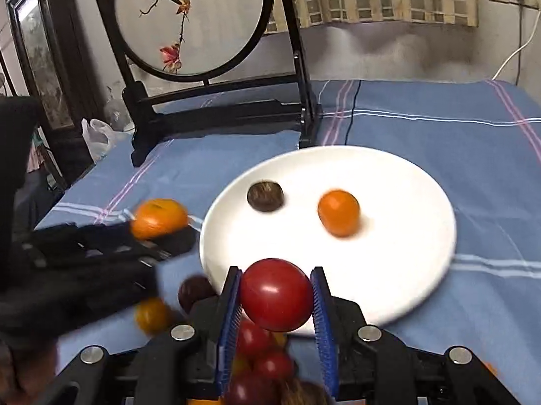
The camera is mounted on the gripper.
The dark brown fruit near x=265, y=195 width?
[a] 4.7in
[b] 1.7in
[c] 3.3in
[d] 2.4in
b

If you stretched a string from the orange near x=339, y=208 straight to the dark brown fruit near x=265, y=195, how long would it be?
[a] 6.0in
[b] 3.9in
b

I need the width of the orange near x=339, y=208.
[a] 6.5in
[b] 1.6in
[c] 3.2in
b

